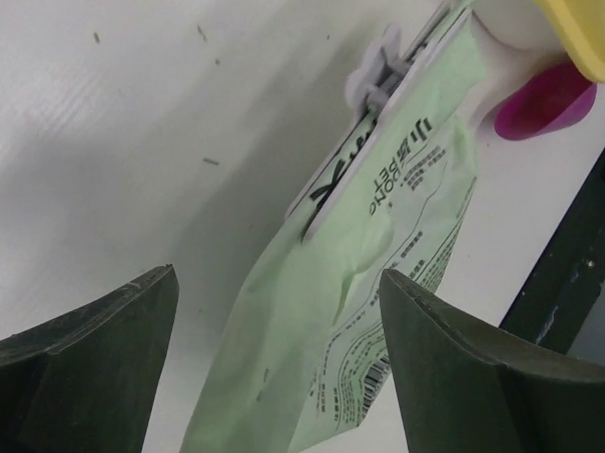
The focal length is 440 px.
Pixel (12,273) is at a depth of 9.2 in.
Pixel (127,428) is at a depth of 4.2 in.
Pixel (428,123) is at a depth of 9.7 in.
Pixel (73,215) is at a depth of 9.6 in.
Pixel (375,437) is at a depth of 15.5 in.
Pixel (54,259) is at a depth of 9.5 in.
